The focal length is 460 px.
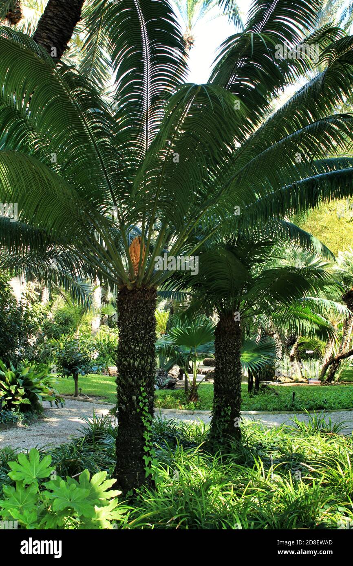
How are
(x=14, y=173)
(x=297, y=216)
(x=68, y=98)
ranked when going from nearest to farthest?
(x=14, y=173)
(x=68, y=98)
(x=297, y=216)

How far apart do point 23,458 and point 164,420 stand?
16.6ft

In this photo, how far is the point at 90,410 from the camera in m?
12.0

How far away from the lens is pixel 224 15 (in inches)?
822

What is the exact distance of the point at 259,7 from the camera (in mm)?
5488

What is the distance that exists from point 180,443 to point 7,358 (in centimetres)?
558

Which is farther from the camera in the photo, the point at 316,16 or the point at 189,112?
the point at 316,16

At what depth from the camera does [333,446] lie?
21.1 ft

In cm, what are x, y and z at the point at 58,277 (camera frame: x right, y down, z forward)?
(-287, -13, 1109)

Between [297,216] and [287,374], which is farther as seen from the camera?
[287,374]

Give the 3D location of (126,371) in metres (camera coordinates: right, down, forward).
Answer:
(-0.55, 0.99, 5.07)

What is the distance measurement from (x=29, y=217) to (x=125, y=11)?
96.9 inches

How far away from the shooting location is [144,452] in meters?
5.06

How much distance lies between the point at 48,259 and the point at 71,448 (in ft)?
15.0

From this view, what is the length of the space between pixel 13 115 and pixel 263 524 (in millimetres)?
4992

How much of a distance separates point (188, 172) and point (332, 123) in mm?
1629

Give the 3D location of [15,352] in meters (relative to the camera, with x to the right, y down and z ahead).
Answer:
(-3.96, 1.72, 11.23)

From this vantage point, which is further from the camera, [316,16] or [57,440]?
[57,440]

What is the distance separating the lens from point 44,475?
132 inches

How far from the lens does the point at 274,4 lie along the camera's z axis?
17.6 ft

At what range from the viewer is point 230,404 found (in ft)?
23.2

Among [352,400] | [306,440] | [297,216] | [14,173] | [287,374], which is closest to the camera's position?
[14,173]
